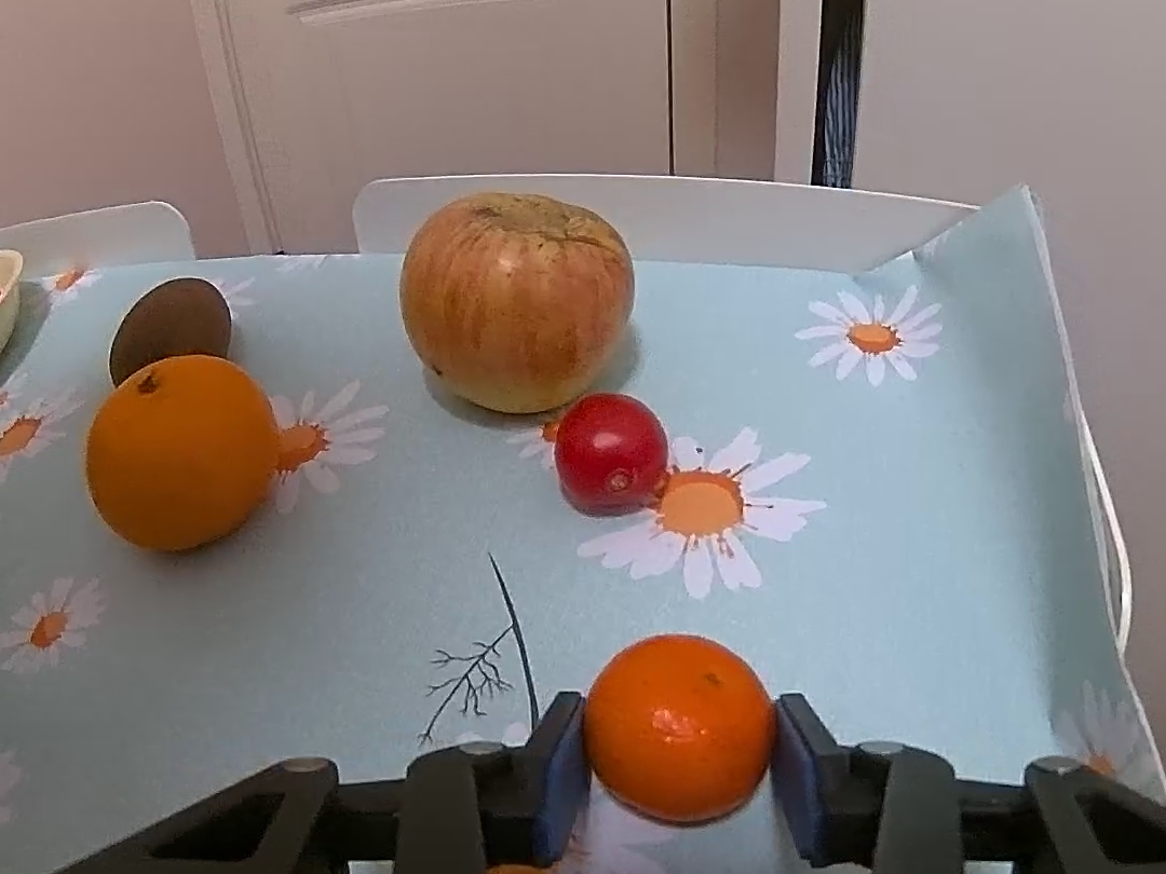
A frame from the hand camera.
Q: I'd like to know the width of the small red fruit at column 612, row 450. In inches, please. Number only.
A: 1.1
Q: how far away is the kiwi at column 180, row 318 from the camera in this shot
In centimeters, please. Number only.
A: 24.6
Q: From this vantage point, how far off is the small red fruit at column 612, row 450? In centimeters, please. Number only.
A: 20.3
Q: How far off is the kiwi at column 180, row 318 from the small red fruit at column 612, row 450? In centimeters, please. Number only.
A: 17.8
